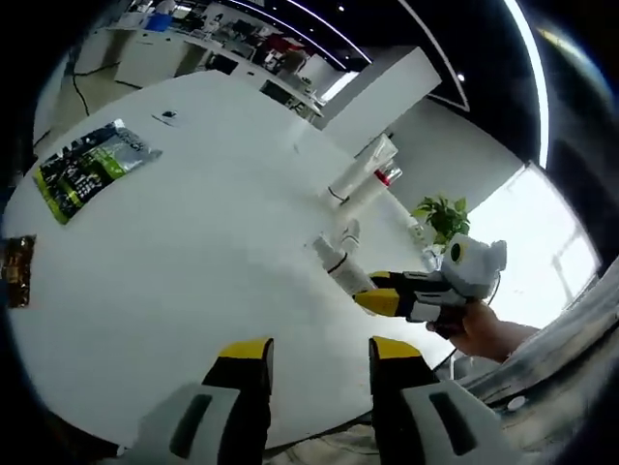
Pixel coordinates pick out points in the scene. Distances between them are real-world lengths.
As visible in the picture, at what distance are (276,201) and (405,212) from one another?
1318 mm

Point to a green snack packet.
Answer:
(85, 173)

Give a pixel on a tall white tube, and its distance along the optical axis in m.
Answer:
(359, 173), 0.364 m

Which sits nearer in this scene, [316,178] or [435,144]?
[316,178]

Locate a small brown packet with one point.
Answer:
(15,273)

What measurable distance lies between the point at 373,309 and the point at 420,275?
9.8 centimetres

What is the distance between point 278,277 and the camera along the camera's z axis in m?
0.217

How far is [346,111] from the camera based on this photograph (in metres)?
2.251

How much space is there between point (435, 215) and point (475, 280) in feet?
3.149

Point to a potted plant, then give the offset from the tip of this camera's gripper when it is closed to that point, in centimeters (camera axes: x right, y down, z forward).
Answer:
(440,213), offset (66.6, -22.4, 83.7)

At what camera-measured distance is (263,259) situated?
0.217 m

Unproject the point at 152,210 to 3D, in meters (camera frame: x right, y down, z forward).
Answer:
(-0.156, -0.033, 0.143)

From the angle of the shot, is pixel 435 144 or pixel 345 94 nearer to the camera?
pixel 345 94

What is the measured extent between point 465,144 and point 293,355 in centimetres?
331.1

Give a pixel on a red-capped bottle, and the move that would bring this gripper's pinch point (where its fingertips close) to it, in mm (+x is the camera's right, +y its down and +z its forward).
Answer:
(378, 182), offset (123, -176, 260)

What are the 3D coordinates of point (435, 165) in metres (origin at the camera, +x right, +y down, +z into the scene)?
(1.701, -1.164, 2.451)

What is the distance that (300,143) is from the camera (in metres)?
0.580

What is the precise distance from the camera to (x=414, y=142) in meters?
2.766

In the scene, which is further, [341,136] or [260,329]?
[341,136]

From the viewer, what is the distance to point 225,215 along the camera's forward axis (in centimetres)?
21.2

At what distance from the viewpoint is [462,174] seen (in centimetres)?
213.8

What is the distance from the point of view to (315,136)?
33.04 inches
